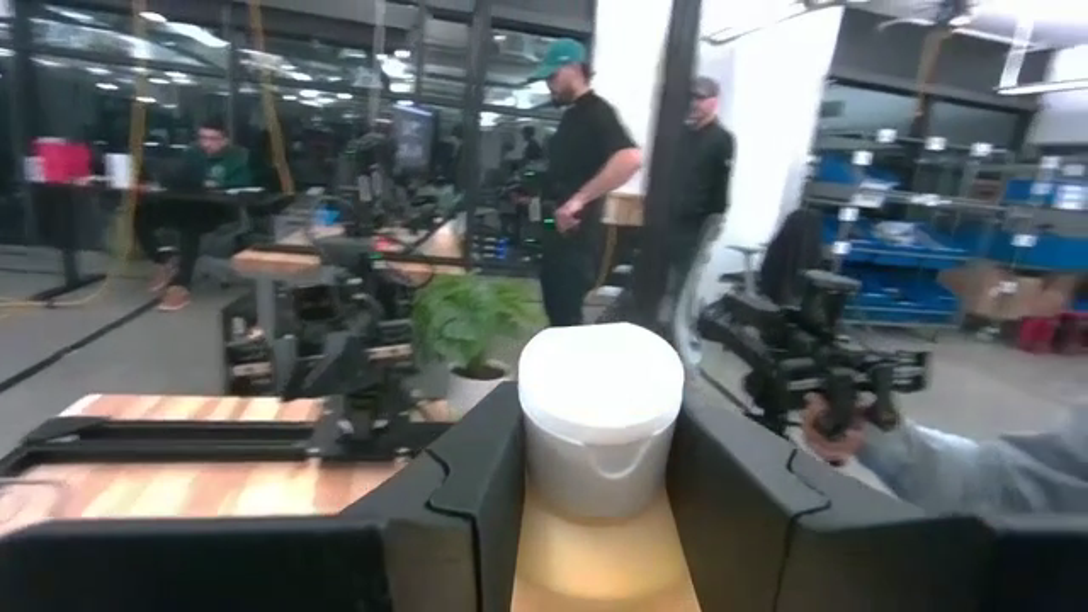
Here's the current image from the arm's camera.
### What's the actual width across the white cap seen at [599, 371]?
2.7 cm.

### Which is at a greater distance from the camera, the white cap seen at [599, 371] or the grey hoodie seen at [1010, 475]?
The grey hoodie.

